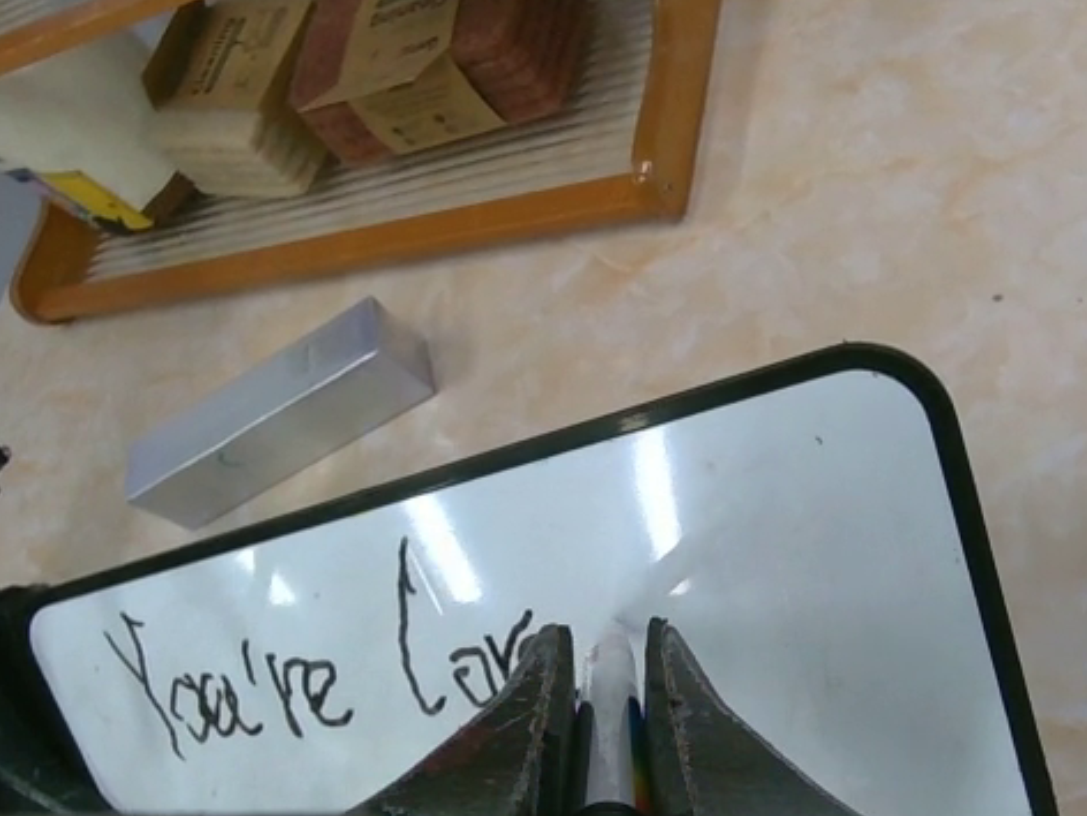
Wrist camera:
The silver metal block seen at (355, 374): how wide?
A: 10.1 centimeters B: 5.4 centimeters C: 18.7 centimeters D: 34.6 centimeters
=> B
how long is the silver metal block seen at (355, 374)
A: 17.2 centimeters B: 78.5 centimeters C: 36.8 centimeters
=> A
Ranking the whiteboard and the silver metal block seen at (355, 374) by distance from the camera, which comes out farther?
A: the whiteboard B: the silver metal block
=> B
